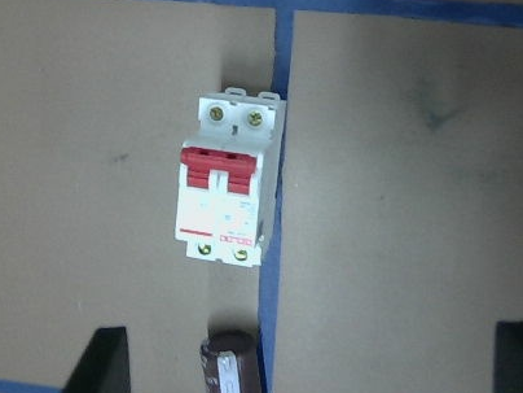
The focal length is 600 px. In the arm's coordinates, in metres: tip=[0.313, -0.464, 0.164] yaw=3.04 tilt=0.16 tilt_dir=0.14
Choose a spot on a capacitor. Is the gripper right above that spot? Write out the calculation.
Capacitor: pixel (228, 353)
Where the gripper would land: (329, 188)
Gap right in the image ≈ -0.051 m
Gap up in the image ≈ -0.083 m
Image right, in the arm's axes = (cos(yaw), sin(yaw)) = (cos(3.04), sin(3.04)) = (-0.995, 0.101)
Image up, in the arm's axes = (-sin(yaw), cos(yaw)) = (-0.101, -0.995)
Move = gap right × image right + gap up × image up = -0.051 × (-0.995, 0.101) + (-0.083) × (-0.101, -0.995) = (0.059, 0.077) m
Goal = tip + move = (0.313, -0.464) + (0.059, 0.077) = (0.372, -0.387) m
Distance to move = √(0.059² + 0.077²) = 0.097 m
Lined up (within 0.02 m)? 0.097 ≥ 0.02, so no
